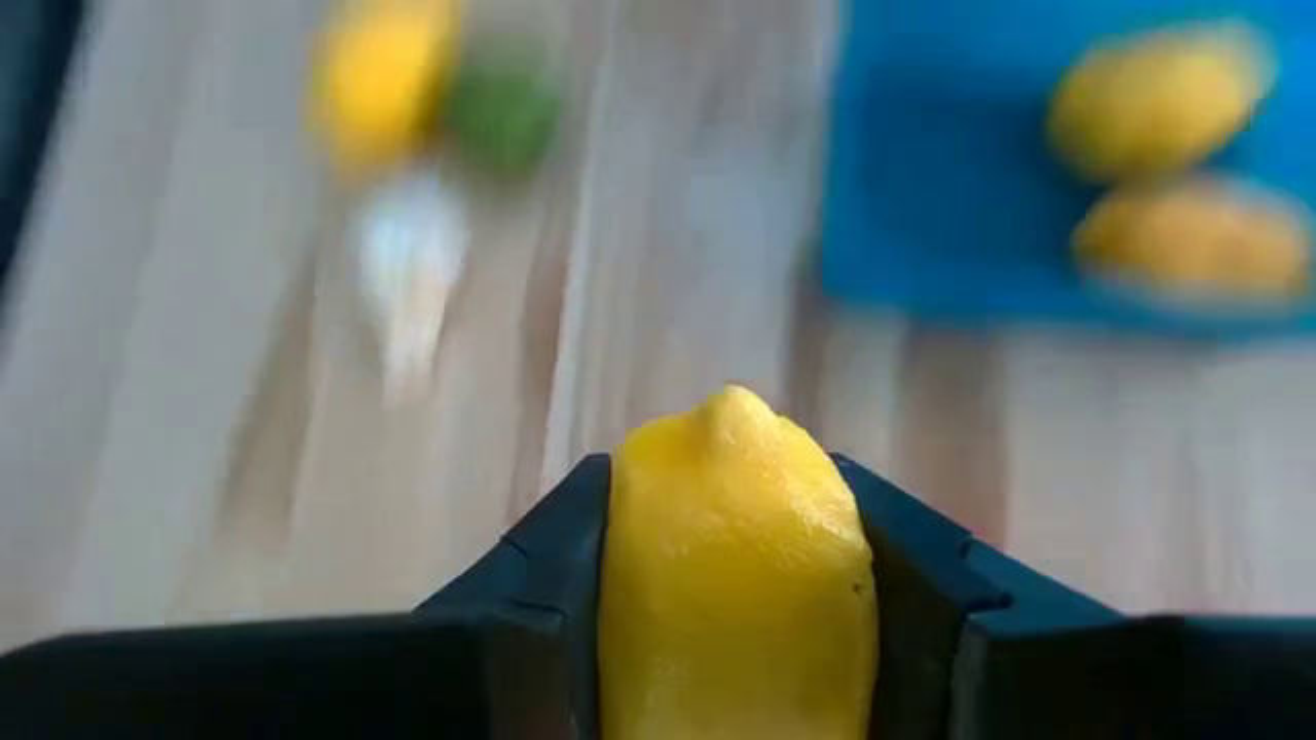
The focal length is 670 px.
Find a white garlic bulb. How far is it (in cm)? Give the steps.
Position in the image: (408, 239)
Edge pixels: (360, 295), (459, 275)
Size in pixels = √((459 − 360)² + (295 − 275)²) = 101 px
Real size ≈ 3.5 cm
Distance = focal length × real size ÷ size in pixels = 670 × 3.5 ÷ 101 = 23.2 cm
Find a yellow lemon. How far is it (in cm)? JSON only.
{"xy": [1162, 91], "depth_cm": 22.3}
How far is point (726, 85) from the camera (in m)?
0.285
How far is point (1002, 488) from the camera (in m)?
0.248
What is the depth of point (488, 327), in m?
0.266
